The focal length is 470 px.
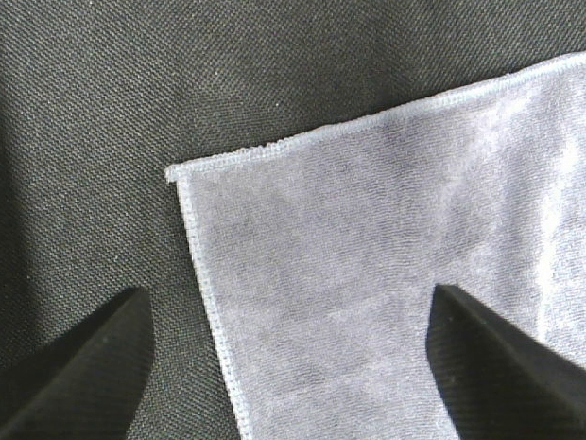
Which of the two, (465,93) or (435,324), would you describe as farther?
(465,93)

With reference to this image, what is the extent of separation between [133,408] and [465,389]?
0.242 feet

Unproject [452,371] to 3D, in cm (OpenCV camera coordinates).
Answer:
(3.6, 3.4, 10.9)

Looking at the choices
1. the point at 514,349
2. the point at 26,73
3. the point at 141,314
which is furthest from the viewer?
the point at 26,73

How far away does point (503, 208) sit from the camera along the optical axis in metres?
0.22

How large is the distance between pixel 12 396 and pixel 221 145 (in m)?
0.15

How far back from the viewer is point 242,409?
8.47 inches

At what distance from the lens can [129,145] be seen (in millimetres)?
211

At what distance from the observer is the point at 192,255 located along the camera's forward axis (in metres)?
0.21

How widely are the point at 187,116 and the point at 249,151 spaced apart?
0.107ft

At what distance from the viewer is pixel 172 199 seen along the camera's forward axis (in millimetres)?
213

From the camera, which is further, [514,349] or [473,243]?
[473,243]

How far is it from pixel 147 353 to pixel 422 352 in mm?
142

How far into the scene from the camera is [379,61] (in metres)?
0.21

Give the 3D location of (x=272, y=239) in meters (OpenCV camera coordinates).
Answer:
(-0.009, 0.009, 0.215)

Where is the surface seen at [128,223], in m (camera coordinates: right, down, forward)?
(-0.075, 0.002, 0.213)

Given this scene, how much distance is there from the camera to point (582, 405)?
0.07 metres

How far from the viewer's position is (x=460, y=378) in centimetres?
10.5

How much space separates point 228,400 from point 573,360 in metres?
0.16

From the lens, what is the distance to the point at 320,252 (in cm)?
21.5

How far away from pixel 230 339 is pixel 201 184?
0.232 ft

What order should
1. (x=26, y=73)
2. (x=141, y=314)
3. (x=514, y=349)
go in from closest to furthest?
(x=514, y=349), (x=141, y=314), (x=26, y=73)
